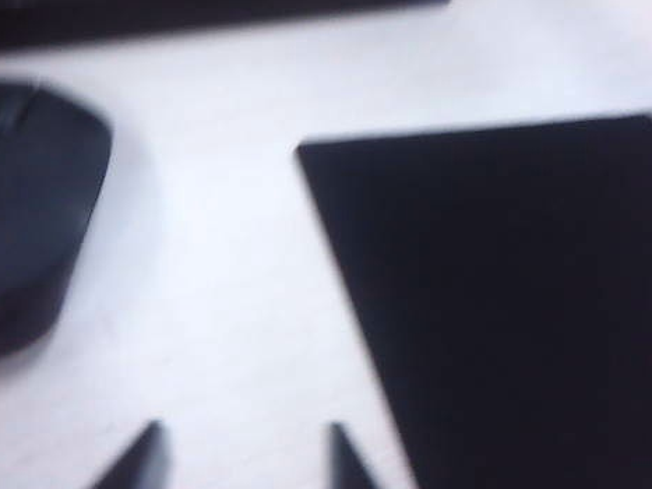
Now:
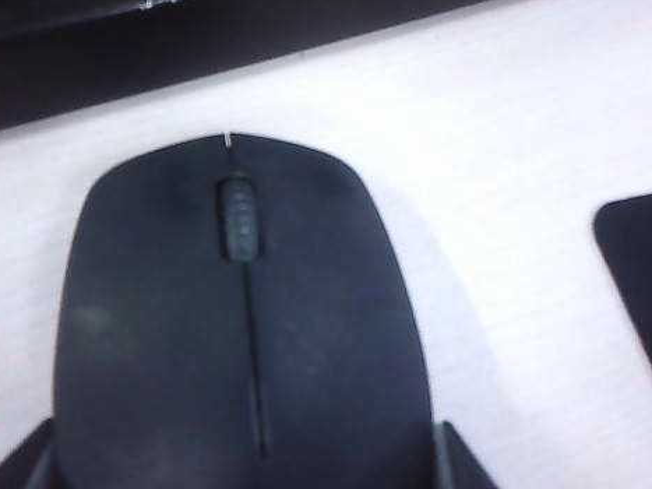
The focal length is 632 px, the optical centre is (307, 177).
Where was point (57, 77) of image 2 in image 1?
out of view
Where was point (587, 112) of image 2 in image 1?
[298, 96]
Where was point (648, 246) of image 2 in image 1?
[324, 167]
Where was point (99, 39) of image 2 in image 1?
out of view
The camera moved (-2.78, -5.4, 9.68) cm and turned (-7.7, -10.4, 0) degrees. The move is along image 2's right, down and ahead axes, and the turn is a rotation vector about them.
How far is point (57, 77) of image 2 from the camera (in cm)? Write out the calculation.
In image 1: out of view, so can't triangulate
Depth ≈ 13.0 cm
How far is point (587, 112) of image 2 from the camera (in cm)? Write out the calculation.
In image 1: (298, 96)
Lens distortion: small
Corrected for the turn = (298, 96) rotated by (7.7, 10.4, 0) degrees = (415, 6)
Disparity in x = 415 - 587 = -172 px
Pixels from centre = 415 - 307 = 108 px
Depth = (focal length * move right - pixels from centre * move ahead) / disparity = (632 * (-2.78) - 108 * 9.68) / (-172) = (-1756.96 - 1045.44) / (-172) = -2802.4 / (-172) = 16.3 cm
